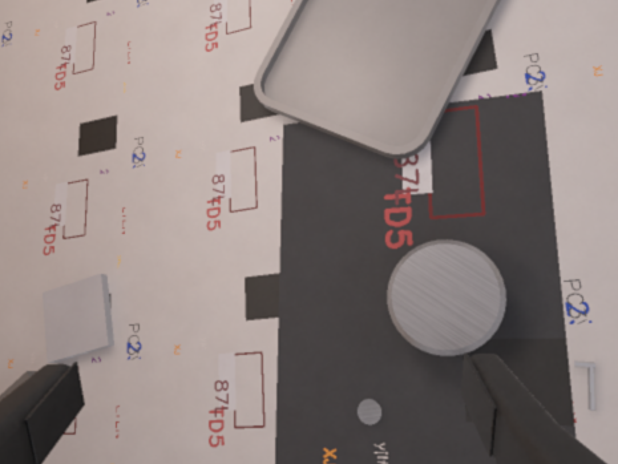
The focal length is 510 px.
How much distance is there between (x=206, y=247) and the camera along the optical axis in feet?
1.580

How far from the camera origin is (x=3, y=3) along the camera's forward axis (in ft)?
2.144

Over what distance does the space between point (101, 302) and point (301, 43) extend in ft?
1.024

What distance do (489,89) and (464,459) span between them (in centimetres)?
29.5

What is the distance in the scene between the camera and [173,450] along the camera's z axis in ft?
1.466

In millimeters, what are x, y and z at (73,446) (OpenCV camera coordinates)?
(-217, 198, 479)

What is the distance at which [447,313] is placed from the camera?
36.5 centimetres

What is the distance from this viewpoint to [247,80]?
510mm

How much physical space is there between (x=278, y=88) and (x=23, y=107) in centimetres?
31.7

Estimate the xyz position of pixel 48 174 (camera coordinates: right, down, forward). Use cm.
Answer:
(-28.0, -6.1, 56.5)

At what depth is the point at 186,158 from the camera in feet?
1.679

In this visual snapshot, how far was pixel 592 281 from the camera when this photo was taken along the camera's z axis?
1.215 feet

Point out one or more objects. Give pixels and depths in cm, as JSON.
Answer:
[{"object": "tray", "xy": [390, 27], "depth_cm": 46.8}, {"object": "tile", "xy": [77, 318], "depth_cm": 50.0}, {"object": "coin", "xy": [370, 411], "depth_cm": 39.8}, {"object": "can", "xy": [447, 298], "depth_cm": 36.7}, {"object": "hex key", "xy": [590, 380], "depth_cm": 35.3}]

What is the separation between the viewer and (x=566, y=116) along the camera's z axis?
0.403m
